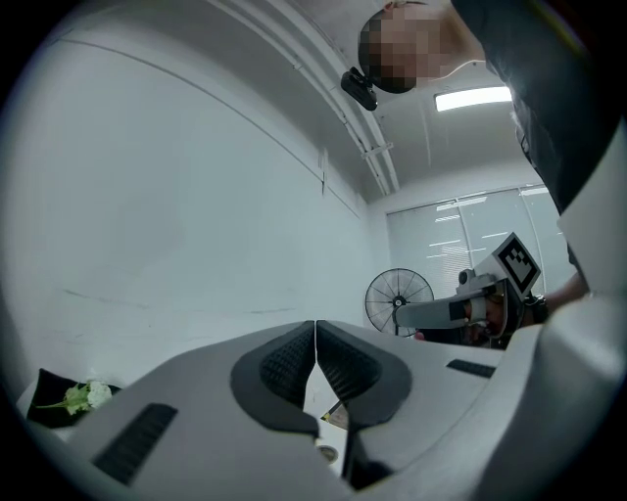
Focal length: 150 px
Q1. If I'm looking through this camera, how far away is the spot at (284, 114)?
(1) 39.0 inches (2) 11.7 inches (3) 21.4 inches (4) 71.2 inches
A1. 1

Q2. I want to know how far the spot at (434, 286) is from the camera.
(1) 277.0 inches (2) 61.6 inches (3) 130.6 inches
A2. 2

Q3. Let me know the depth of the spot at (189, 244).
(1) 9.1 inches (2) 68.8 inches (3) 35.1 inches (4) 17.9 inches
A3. 4

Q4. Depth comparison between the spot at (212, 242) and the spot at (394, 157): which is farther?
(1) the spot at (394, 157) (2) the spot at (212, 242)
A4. 1

